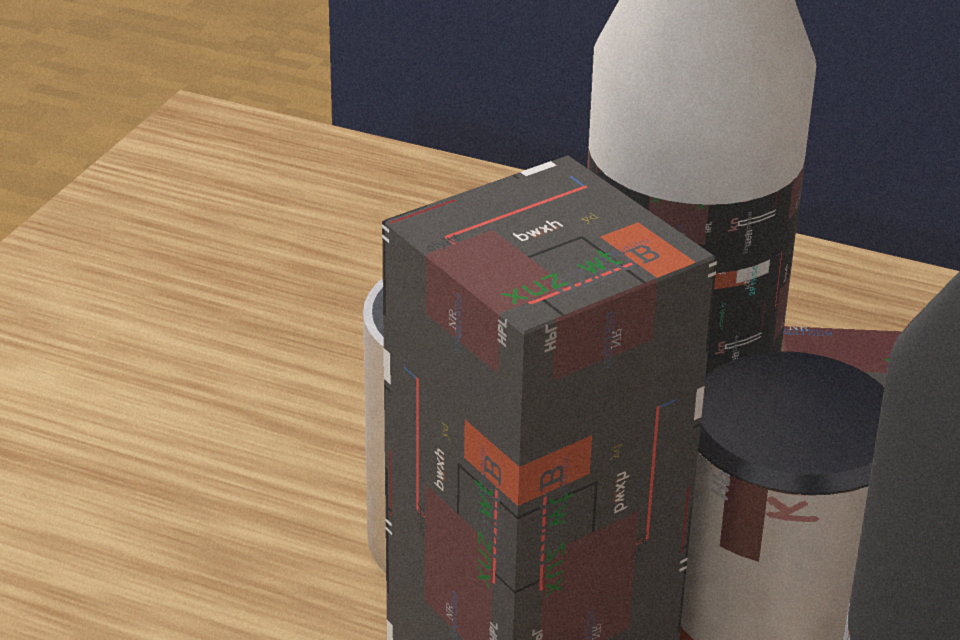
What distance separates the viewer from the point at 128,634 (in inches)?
28.60

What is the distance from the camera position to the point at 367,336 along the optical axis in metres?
0.708

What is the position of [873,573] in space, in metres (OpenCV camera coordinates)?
(0.093, 0.060, 0.484)

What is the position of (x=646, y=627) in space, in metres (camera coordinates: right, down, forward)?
(0.054, 0.100, 0.662)

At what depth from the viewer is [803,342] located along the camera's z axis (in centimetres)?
83.2

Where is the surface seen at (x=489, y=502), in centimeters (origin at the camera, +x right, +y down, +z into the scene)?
(0.3, 5.4, 60.6)

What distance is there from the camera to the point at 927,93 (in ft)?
3.622

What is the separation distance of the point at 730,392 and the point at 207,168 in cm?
40.5

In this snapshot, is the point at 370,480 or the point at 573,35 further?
the point at 573,35

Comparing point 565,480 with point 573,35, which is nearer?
point 565,480

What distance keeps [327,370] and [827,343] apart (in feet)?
0.683

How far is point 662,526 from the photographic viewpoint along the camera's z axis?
64.0 cm

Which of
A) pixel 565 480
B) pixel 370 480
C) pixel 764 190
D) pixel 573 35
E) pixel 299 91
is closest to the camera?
pixel 565 480

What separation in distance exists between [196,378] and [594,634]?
269mm

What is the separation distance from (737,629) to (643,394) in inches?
4.37

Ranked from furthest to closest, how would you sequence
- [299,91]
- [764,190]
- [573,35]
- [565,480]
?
[299,91], [573,35], [764,190], [565,480]

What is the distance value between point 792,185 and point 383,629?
0.214 meters

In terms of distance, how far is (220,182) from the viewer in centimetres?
98.5

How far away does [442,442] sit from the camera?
61.8cm

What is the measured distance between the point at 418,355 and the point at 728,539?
0.398 feet

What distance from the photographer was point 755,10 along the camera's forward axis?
663 mm

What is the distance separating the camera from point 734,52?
66.3 centimetres
